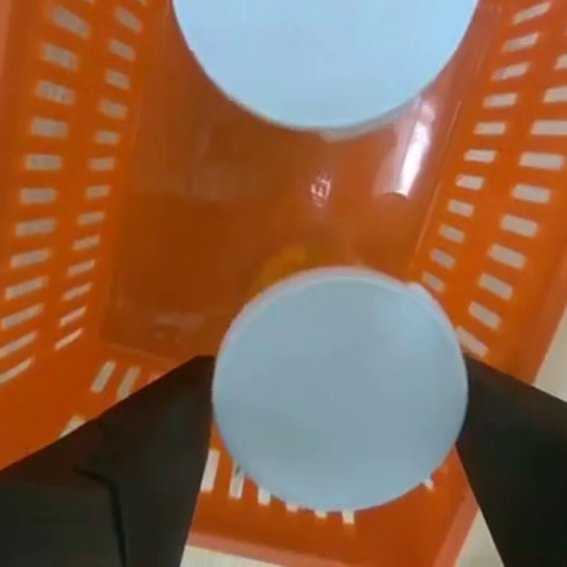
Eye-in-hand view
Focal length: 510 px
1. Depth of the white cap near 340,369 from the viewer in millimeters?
85 mm
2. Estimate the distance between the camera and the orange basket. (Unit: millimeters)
147 mm
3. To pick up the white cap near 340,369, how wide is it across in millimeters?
43 mm
